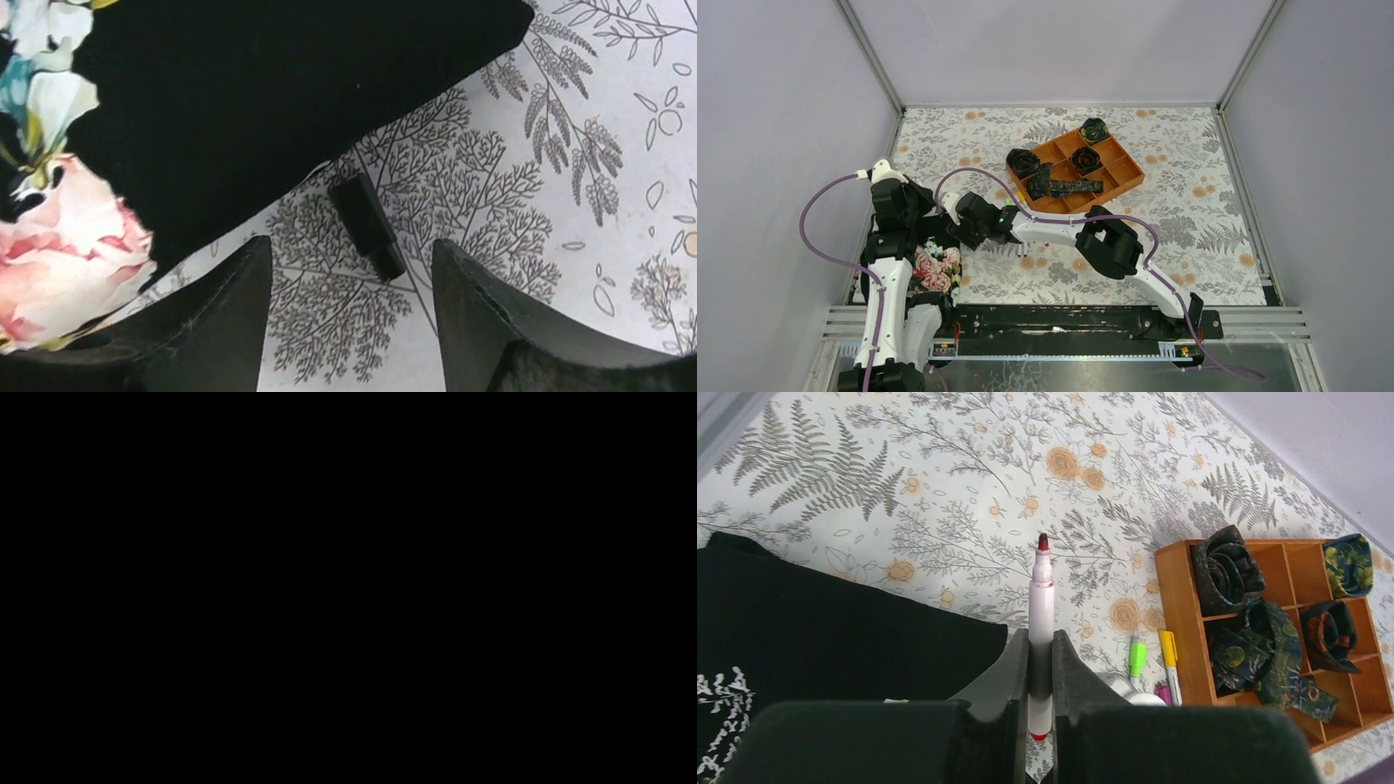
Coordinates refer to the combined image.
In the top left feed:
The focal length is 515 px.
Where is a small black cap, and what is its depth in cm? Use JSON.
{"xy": [365, 227], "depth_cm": 15.6}
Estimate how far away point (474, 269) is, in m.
0.113
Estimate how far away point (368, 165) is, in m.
0.166
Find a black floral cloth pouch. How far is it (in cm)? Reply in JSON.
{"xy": [238, 36], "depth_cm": 13.5}
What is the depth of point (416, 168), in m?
0.167
